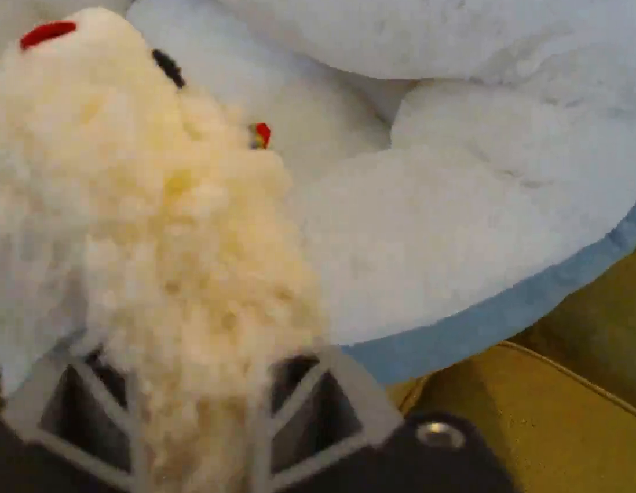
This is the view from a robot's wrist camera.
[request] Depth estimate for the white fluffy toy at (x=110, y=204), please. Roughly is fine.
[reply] 9cm
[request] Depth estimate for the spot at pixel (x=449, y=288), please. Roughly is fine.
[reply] 23cm
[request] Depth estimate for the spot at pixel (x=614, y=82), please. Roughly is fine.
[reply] 21cm
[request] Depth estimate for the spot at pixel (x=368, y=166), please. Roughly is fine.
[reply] 26cm
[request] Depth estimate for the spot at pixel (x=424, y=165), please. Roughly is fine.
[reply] 26cm
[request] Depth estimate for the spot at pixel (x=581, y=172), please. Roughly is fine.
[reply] 23cm
